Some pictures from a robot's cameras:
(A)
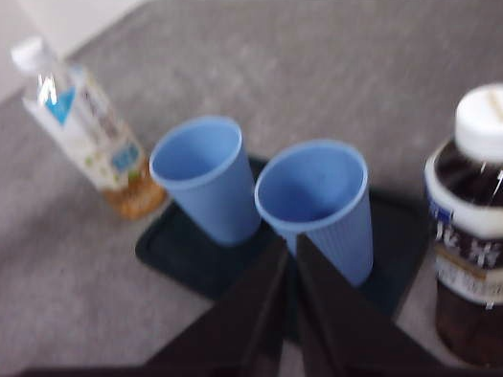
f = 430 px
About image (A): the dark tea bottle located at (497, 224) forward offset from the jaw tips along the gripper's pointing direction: 56 millimeters.
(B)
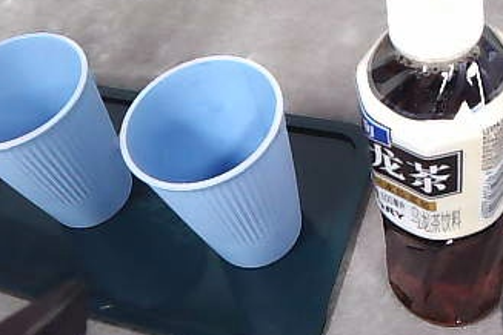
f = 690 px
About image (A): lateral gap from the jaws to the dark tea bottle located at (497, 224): 88 millimeters right.
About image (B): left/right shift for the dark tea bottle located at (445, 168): 53 millimeters right.
